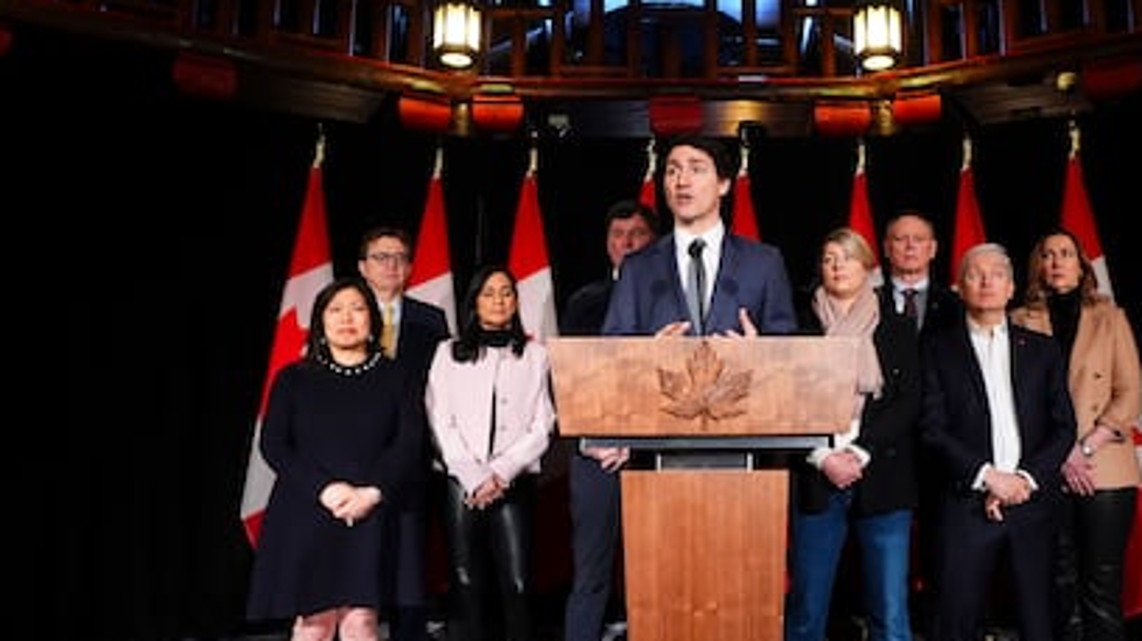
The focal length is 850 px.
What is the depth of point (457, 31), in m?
4.19
